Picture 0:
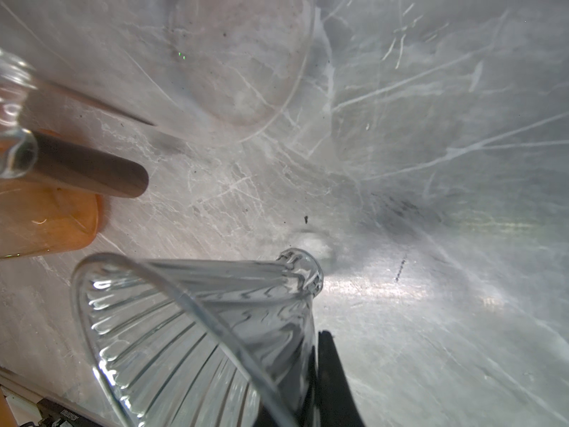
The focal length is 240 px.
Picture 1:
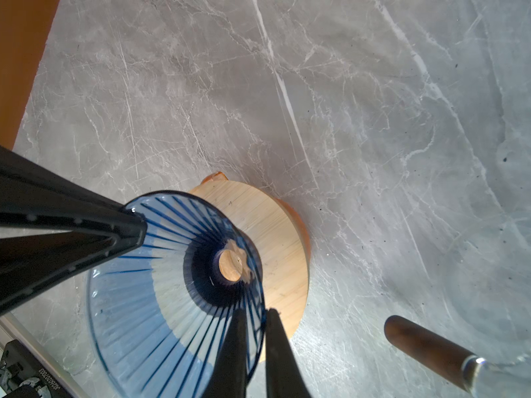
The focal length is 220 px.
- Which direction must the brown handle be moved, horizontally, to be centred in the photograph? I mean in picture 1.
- Left.
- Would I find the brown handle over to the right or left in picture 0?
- Left.
